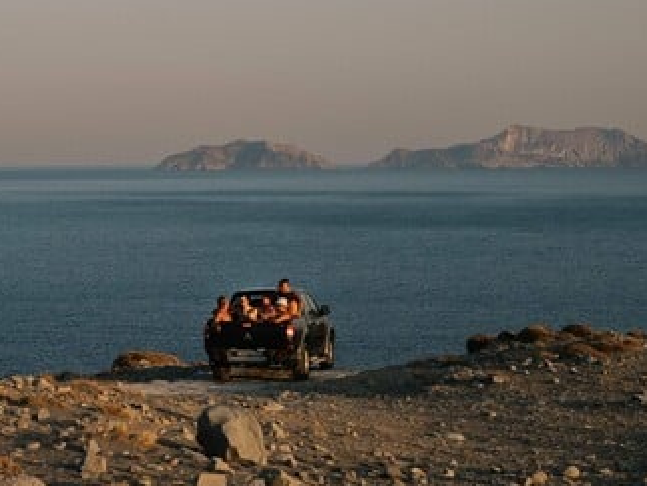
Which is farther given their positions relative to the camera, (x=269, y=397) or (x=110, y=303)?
(x=110, y=303)

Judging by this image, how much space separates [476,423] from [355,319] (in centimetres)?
4780

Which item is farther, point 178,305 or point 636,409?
point 178,305

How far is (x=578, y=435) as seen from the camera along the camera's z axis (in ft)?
60.6

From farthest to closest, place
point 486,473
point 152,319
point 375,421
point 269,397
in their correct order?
point 152,319
point 269,397
point 375,421
point 486,473

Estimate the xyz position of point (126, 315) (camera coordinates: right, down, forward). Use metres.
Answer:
(-10.11, 3.73, 68.72)

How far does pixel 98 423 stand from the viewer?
15.7 metres

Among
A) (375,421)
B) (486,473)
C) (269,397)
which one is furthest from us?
(269,397)

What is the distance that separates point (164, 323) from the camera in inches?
2567

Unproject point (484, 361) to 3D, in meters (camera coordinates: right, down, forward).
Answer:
(3.31, 2.43, 27.85)

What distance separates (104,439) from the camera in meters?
14.9

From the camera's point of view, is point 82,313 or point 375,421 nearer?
point 375,421

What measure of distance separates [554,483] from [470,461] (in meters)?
1.87

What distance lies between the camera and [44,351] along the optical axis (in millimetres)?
55154

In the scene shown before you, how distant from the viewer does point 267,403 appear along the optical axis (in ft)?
66.8

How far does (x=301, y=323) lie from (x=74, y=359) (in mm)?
27985

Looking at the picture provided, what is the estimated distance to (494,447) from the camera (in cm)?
1712

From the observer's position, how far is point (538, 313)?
234 feet

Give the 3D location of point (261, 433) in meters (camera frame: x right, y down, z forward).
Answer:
(-0.71, 2.18, 15.46)

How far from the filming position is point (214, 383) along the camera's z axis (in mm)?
25942

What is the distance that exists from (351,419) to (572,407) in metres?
4.30

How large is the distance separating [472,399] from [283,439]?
283 inches

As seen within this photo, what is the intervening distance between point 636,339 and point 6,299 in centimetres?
5269
